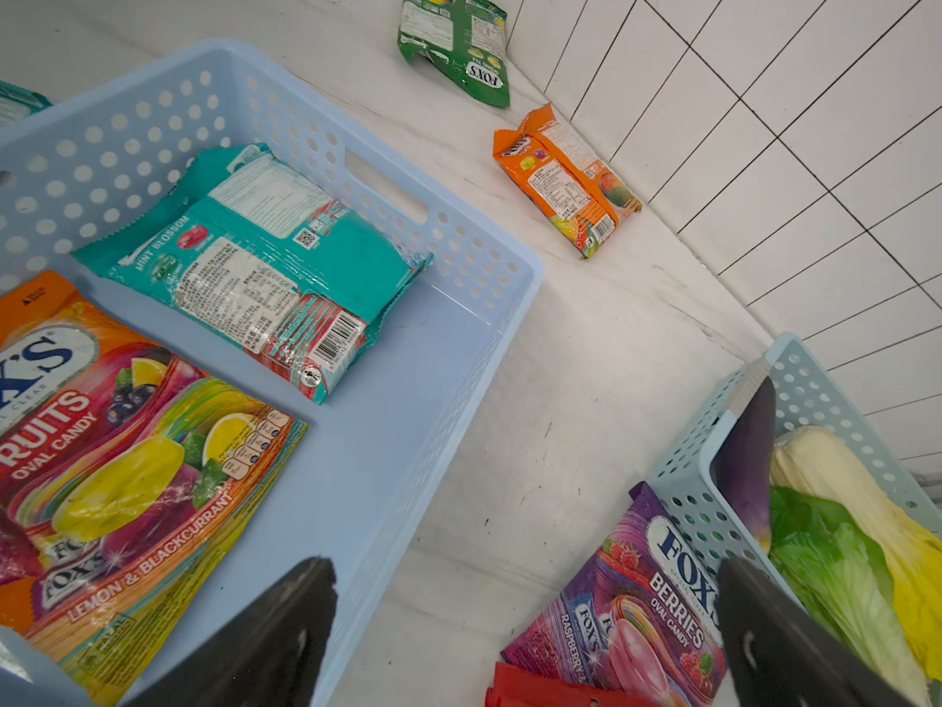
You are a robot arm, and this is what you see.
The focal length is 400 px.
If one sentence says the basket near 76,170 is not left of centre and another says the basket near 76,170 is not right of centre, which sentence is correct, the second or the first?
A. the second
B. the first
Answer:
A
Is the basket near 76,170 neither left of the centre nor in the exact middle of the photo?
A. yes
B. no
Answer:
B
